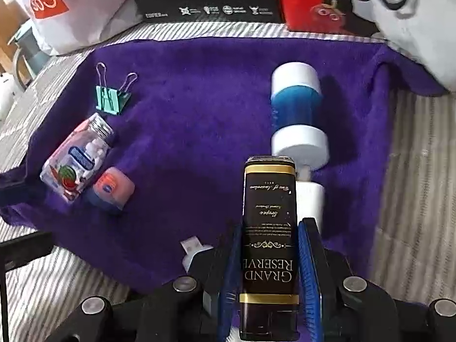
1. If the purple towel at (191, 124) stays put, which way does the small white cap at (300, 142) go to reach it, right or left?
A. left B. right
A
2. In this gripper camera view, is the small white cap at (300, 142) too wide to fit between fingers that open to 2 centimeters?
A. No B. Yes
B
